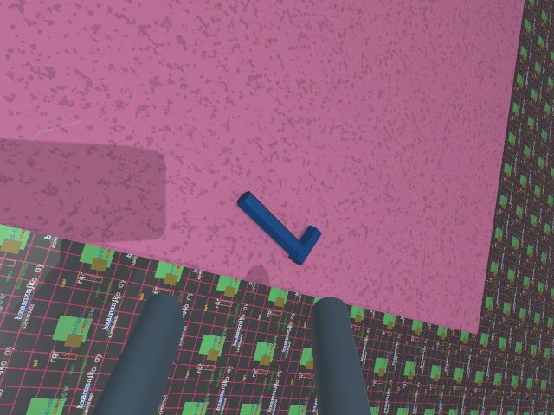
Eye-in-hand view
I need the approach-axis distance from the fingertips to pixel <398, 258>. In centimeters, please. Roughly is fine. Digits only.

11

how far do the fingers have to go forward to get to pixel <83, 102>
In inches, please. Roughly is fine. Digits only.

2

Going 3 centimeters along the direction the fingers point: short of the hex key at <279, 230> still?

Yes.

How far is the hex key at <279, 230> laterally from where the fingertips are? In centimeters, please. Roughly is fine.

1 right

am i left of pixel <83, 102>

No.

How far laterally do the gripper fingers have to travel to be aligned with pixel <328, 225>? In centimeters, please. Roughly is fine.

4 right

